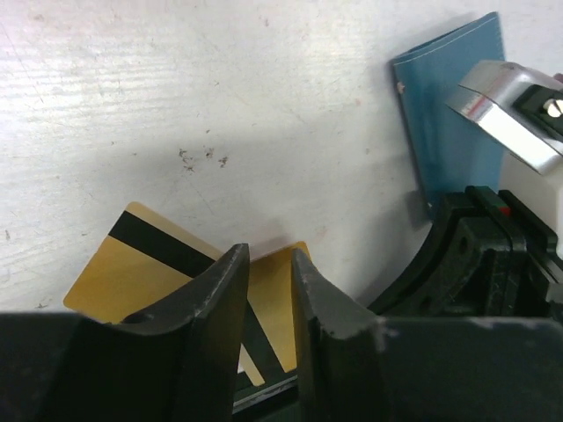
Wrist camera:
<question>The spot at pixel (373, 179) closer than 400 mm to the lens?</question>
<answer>Yes</answer>
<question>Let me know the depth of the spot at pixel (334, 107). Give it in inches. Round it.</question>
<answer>I'd say 7 in.</answer>
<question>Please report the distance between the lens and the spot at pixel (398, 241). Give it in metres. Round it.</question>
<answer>I'd estimate 0.21 m.</answer>
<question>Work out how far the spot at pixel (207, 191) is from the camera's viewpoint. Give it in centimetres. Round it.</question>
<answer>Roughly 16 cm from the viewpoint.</answer>
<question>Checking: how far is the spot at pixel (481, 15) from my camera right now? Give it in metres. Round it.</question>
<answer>0.21 m.</answer>
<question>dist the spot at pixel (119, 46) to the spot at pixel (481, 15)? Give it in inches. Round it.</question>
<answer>They're about 8 in apart.</answer>
